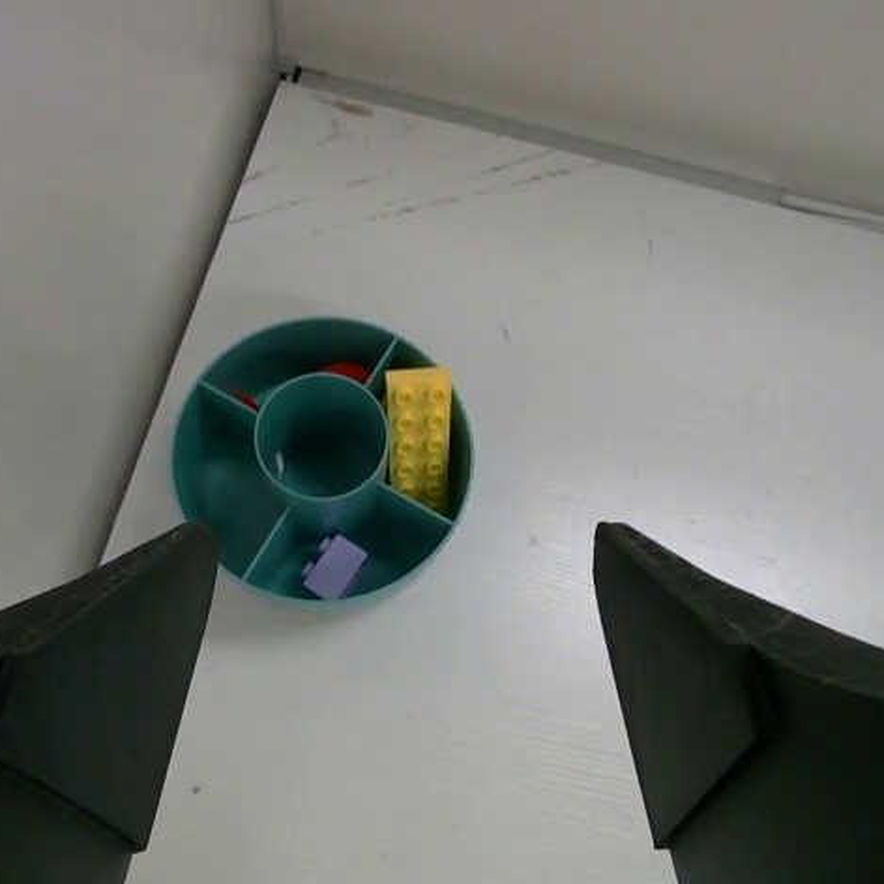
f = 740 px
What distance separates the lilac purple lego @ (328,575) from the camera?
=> 37.1 cm
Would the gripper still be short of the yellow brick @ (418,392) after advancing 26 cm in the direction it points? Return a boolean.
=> false
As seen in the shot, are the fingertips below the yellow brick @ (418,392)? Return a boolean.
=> true
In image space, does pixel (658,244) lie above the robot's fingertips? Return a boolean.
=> true
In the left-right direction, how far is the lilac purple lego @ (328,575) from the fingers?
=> left 4.3 cm
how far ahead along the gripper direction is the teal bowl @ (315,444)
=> 19.6 cm
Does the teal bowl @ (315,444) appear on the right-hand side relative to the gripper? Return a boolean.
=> false
